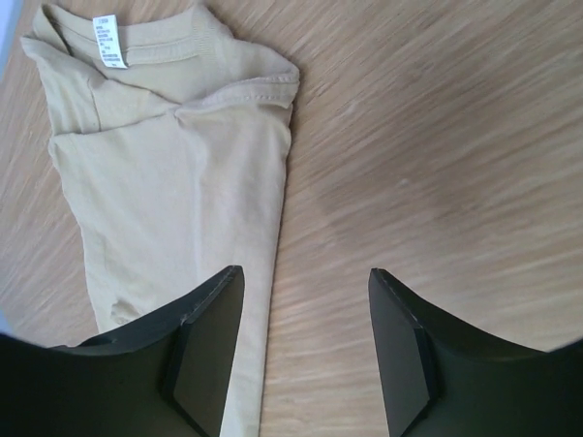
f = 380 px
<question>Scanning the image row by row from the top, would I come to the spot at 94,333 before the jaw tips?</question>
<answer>no</answer>
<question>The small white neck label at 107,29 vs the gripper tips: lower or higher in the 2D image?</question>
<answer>higher</answer>
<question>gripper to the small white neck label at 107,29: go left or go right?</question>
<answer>left</answer>
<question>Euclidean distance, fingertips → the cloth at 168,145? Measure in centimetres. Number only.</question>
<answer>16.0</answer>
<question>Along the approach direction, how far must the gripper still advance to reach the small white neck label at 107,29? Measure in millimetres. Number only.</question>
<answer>179</answer>
